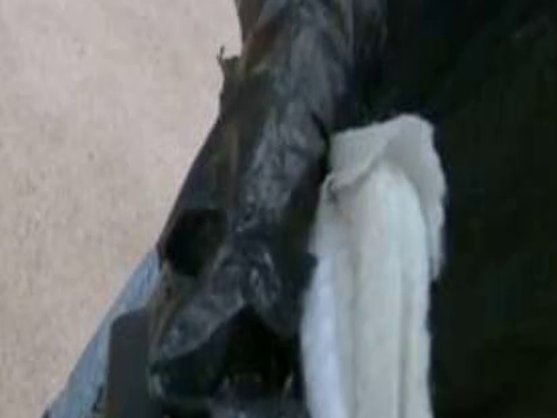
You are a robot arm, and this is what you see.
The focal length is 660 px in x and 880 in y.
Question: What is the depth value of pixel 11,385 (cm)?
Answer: It's about 47.9 cm away.

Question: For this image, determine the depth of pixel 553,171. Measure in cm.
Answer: The depth is 19.8 cm.

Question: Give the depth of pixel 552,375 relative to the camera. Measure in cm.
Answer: Close to 22.0 cm.

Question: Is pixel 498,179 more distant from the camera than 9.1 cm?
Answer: Yes.

